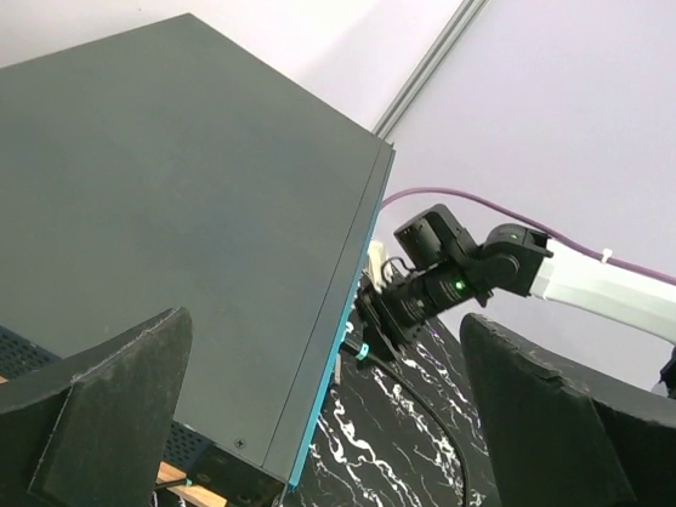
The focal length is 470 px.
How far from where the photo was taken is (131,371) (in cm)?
10.4

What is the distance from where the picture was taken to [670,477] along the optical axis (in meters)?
0.06

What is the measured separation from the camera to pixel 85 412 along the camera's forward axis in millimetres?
84

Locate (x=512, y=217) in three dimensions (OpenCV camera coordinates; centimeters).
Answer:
(32.8, -6.7, 89.3)

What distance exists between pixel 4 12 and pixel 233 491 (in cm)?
51.8

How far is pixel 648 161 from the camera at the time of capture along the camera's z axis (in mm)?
803

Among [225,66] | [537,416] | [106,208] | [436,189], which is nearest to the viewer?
[537,416]

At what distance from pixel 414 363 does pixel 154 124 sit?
63.9 centimetres

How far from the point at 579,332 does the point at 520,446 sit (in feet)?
2.97

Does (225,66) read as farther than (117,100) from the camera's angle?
Yes

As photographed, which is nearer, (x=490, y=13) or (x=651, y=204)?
(x=651, y=204)

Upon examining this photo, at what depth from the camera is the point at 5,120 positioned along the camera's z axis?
28.7 cm

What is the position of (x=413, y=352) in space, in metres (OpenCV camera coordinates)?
(0.139, 0.184, 0.876)

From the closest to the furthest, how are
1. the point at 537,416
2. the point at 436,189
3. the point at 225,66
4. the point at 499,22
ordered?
the point at 537,416 → the point at 225,66 → the point at 499,22 → the point at 436,189

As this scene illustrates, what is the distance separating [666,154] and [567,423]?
0.88 meters

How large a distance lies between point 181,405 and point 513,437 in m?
0.17

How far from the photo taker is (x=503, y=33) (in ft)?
3.02

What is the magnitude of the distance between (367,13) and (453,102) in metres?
0.29

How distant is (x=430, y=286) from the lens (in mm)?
579

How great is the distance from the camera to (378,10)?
812mm

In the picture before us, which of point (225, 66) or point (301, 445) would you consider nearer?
point (301, 445)

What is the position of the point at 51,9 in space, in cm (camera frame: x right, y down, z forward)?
(-30.3, -25.9, 49.7)

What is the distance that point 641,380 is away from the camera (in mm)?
849
